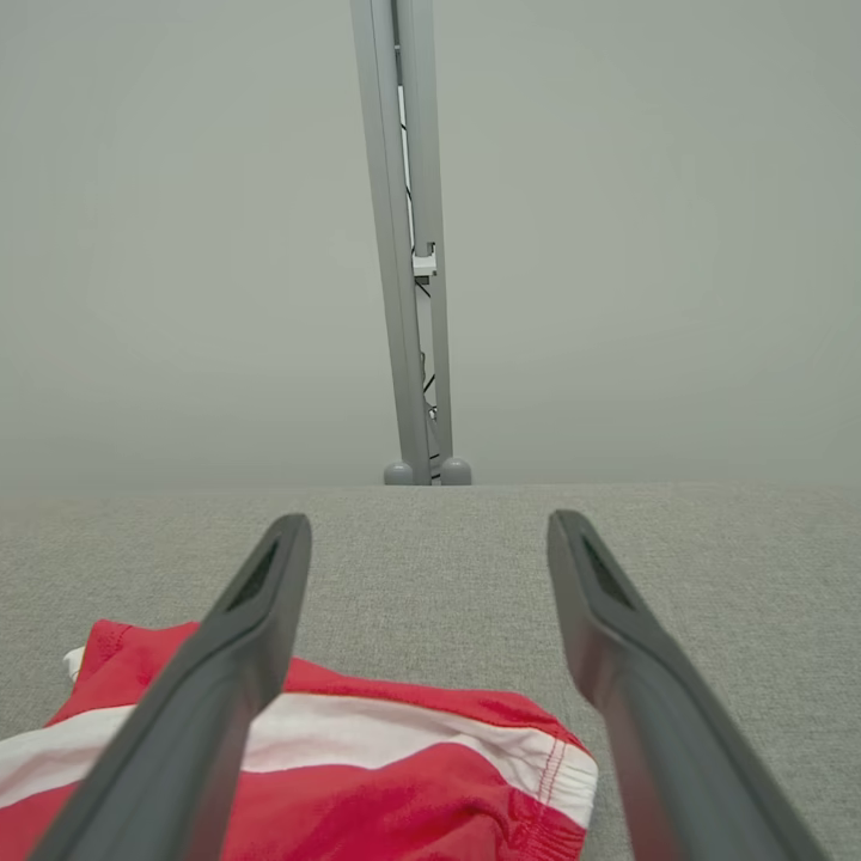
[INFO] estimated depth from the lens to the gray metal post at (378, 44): 22 in.
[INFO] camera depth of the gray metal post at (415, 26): 22 in.
